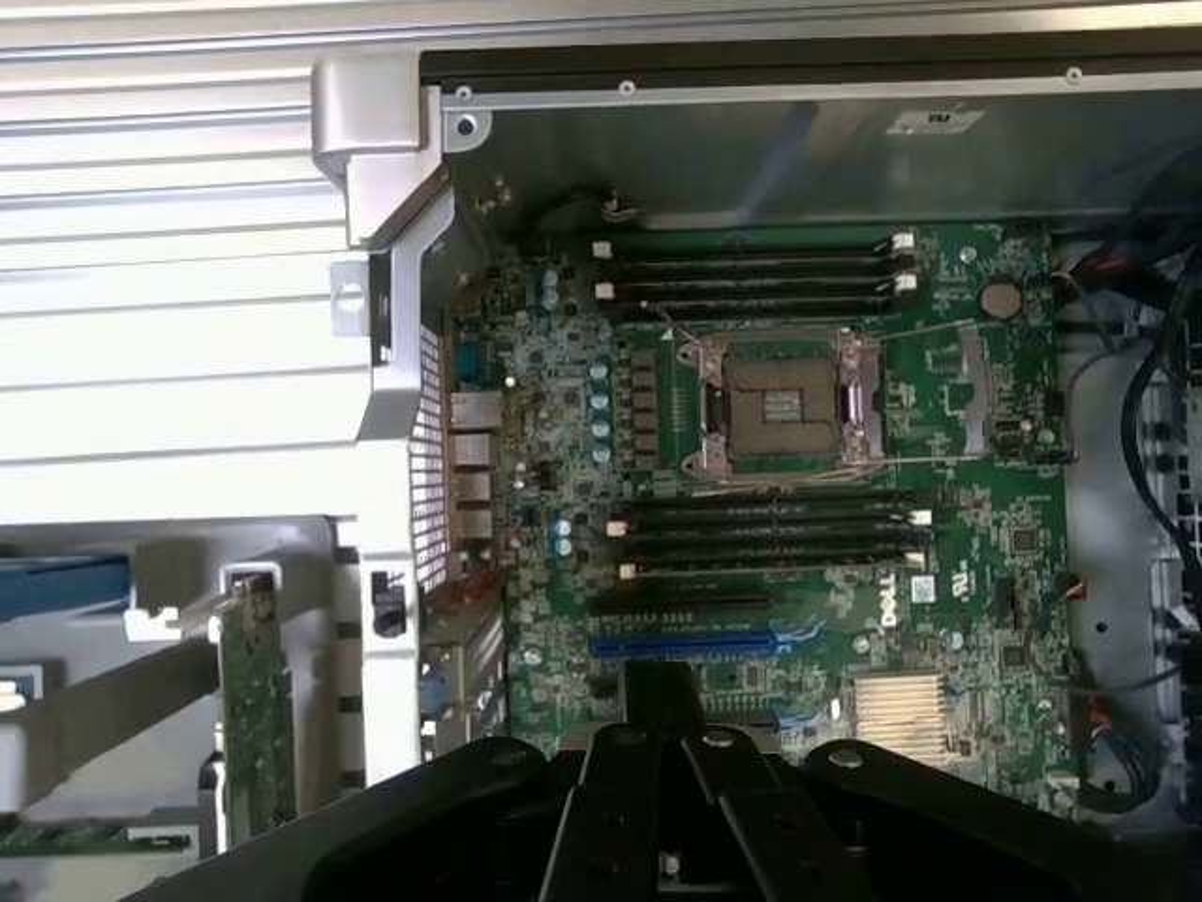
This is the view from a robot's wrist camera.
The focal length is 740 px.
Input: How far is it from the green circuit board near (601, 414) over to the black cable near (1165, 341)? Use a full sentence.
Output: The vector from the green circuit board near (601, 414) to the black cable near (1165, 341) has a length of 0.257 m.
